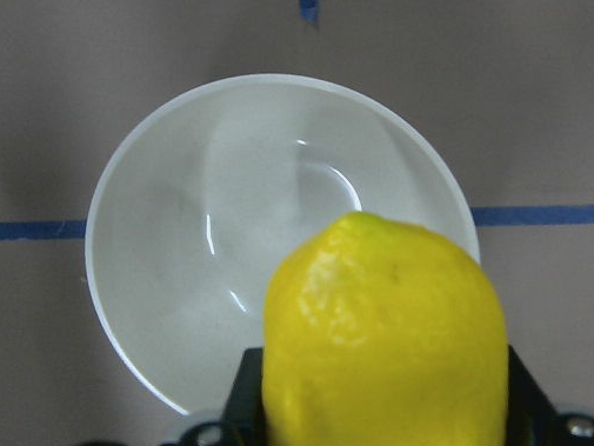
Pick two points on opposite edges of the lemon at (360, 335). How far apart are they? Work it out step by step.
Actual size: about 6.4 cm
Edge pixels: (265, 335), (505, 335)
Apparent size = 505 - 265 = 240 px
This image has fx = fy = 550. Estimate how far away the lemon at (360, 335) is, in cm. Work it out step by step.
Distance from the camera = focal length * actual size / apparent size = 550 * 6.4 / 240 = 14.7 cm
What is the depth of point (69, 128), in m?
0.27
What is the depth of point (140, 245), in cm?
24.0
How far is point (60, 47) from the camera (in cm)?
26.5
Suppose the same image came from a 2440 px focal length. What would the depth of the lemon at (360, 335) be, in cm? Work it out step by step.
Distance from the camera = focal length * actual size / apparent size = 2440 * 6.4 / 240 = 65.1 cm
